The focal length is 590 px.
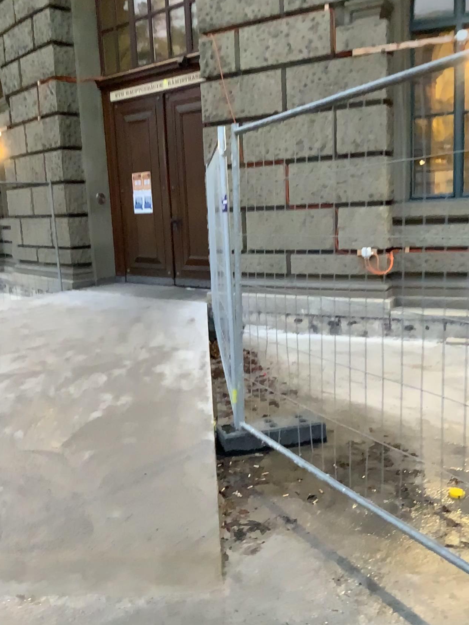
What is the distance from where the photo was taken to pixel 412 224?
228 centimetres

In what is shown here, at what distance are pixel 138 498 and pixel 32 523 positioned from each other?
510 mm

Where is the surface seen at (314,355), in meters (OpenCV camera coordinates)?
(0.40, 0.22, 2.98)

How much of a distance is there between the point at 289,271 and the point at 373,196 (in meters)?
0.74

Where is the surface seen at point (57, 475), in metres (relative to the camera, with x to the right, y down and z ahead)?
(-0.96, 0.88, 3.24)

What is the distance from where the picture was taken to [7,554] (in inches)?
101

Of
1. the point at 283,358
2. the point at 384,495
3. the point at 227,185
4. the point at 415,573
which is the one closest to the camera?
the point at 415,573

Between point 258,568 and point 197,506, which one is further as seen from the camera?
point 197,506

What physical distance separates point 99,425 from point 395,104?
2696mm

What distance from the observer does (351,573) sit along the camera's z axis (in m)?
2.43

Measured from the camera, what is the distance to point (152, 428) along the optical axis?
151 inches

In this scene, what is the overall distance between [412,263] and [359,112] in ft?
2.22

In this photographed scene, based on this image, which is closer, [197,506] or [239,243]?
[197,506]

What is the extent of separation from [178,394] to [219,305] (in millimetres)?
989

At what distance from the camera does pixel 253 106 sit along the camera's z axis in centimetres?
323

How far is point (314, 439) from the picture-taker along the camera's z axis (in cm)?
325

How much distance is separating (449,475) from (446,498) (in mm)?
250

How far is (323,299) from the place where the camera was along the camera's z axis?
9.39 feet

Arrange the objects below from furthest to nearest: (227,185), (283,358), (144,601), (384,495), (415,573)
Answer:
1. (227,185)
2. (283,358)
3. (384,495)
4. (415,573)
5. (144,601)

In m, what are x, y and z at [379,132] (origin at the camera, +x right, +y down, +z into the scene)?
(0.58, -0.73, 2.37)

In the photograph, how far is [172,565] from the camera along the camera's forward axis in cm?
248

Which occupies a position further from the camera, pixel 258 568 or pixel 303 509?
pixel 303 509

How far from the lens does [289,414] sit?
371 centimetres
